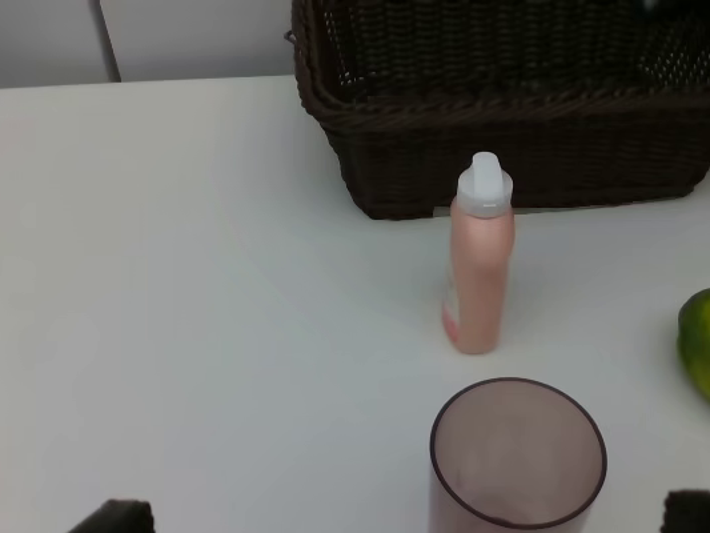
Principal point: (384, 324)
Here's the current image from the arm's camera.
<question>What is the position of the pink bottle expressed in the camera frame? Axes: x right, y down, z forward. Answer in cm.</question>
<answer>4.9, -5.6, 40.7</answer>
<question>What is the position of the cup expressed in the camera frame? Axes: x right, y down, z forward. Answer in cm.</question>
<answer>6.1, 5.8, 36.9</answer>
